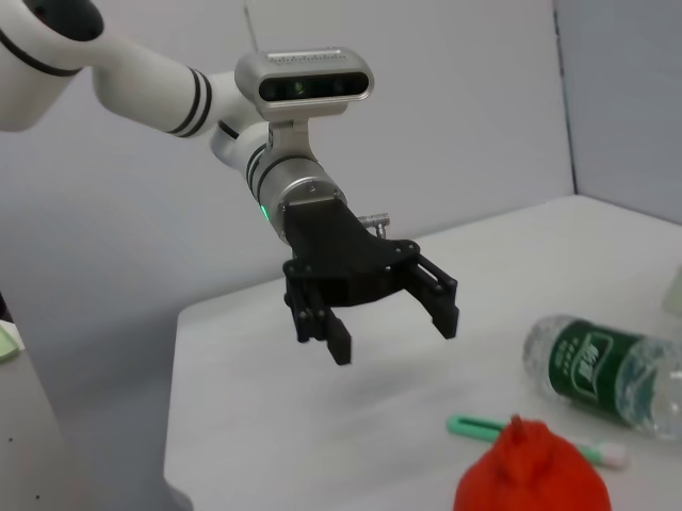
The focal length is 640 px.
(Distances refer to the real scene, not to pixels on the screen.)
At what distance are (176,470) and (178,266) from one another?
1.346ft

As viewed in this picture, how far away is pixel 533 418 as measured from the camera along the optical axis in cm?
47.4

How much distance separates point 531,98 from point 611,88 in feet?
0.399

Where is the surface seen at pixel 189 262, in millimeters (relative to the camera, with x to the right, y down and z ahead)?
(-218, 7, 888)

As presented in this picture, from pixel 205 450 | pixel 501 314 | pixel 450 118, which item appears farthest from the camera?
pixel 450 118

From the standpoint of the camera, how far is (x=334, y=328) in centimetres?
40.2

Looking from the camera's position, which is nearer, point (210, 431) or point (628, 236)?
point (210, 431)

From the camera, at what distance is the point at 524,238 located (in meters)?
0.832

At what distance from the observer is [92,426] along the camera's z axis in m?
0.931

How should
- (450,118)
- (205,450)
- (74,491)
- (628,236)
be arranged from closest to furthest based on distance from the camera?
(205,450), (628,236), (450,118), (74,491)

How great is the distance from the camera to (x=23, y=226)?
2.714 ft

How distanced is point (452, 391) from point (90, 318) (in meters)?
0.557

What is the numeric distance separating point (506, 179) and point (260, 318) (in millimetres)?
417

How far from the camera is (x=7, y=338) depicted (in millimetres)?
1575

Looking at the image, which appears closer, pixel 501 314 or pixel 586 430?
pixel 586 430

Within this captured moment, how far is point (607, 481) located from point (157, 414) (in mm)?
706

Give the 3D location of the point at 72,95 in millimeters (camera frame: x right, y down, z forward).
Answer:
(-335, -198, 793)

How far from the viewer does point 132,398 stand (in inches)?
36.66

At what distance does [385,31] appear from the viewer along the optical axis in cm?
84.5

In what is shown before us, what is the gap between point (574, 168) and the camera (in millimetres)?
945

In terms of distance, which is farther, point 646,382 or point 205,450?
point 205,450

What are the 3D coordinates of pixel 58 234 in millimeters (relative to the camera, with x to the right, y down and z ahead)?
(-374, -29, 840)

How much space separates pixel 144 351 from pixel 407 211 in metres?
0.423
